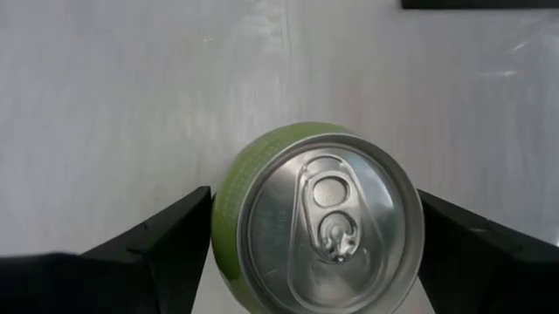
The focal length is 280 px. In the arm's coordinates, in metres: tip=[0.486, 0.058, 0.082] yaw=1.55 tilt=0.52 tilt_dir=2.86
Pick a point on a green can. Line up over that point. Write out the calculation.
Green can: pixel (314, 219)
Where the gripper would land: (306, 205)
Gap right in the image ≈ -0.004 m
Gap up in the image ≈ -0.003 m
Image right, in the arm's axes = (cos(yaw), sin(yaw)) = (cos(1.55), sin(1.55)) = (0.021, 1.000)
Image up, in the arm's axes = (-sin(yaw), cos(yaw)) = (-1.000, 0.021)
Move = gap right × image right + gap up × image up = -0.004 × (0.021, 1.000) + (-0.003) × (-1.000, 0.021) = (0.003, -0.004) m
Goal = tip + move = (0.486, 0.058) + (0.003, -0.004) = (0.489, 0.054) m
Distance to move = √(0.003² + (-0.004)²) = 0.005 m
Lined up before moving (within 0.02 m)? 0.005 < 0.02, so yes
